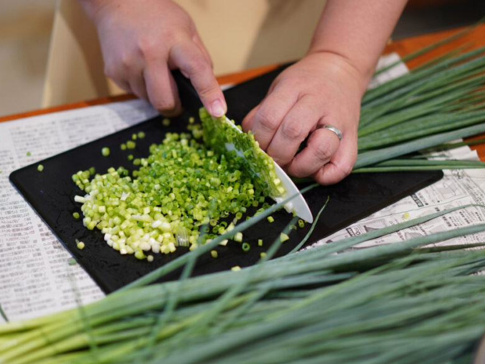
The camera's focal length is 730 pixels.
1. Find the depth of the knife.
Around 0.667 meters
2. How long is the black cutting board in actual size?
Around 0.399 meters
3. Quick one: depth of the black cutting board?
Around 0.653 meters
